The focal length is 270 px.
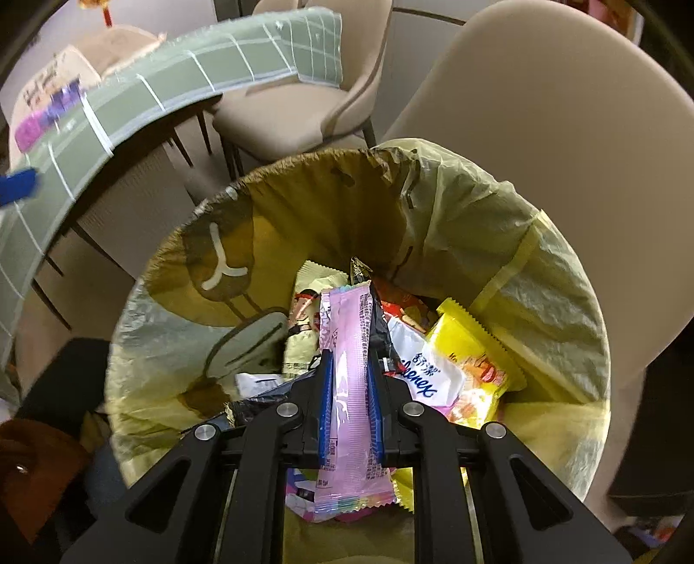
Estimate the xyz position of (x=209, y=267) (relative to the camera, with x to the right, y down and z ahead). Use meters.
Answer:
(-0.062, -0.011, 0.109)

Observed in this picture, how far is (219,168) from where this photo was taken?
1.176m

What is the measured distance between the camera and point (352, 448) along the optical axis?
0.276ft

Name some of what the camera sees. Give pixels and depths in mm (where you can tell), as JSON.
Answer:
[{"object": "purple wrapper", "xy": [48, 113]}, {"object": "long pink wrapper", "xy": [347, 347], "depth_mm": 112}, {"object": "paper bag", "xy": [57, 69]}, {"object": "yellow bag", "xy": [499, 217], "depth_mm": 112}, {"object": "white Kleenex pack", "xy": [423, 369], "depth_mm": 123}, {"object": "yellow packet", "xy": [473, 347], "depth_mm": 134}]

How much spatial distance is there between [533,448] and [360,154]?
16.7 cm

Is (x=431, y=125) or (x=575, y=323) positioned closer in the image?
(x=575, y=323)

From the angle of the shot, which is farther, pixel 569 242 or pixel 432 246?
pixel 569 242

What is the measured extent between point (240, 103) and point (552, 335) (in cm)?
101.9

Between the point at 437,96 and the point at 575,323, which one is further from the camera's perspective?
the point at 437,96

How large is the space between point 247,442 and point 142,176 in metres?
0.814

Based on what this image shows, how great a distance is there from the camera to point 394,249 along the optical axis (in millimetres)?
157

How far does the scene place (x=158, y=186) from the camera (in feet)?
1.988

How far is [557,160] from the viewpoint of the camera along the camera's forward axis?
171mm

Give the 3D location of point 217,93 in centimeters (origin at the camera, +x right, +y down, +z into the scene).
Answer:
(-10.6, -16.2, 15.4)

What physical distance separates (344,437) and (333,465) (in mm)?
11

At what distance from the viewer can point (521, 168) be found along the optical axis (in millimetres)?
207

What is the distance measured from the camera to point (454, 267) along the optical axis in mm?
146

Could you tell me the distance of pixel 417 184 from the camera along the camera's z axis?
12.2 centimetres
